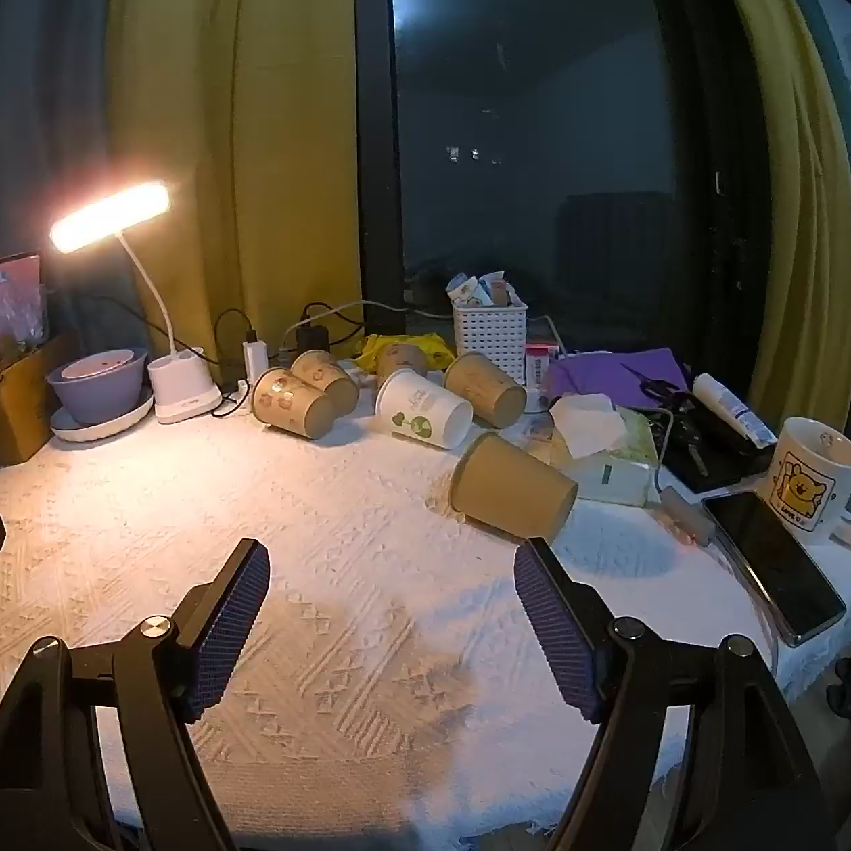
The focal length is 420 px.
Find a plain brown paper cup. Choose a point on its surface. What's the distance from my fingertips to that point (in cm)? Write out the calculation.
Where the fingertips would meet: at (395, 546), depth ~ 12.9 cm
Plain brown paper cup: at (504, 488), depth ~ 27.9 cm
Ahead = object depth - fingertip depth = 27.9 - 12.9 = 15.0 cm
Right of the fingertips ~ 7.7 cm
Down from the fingertips ~ 0.3 cm
Distance = sqrt(ahead**2 + right**2 + down**2) = sqrt(15.0**2 + 7.7**2 + 0.3**2) = 16.9 cm
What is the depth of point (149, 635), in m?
0.066
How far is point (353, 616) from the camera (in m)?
0.246
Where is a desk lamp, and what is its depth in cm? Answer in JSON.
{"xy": [181, 381], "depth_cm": 55.8}
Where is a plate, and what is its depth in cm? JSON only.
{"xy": [65, 427], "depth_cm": 46.8}
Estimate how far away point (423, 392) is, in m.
0.425
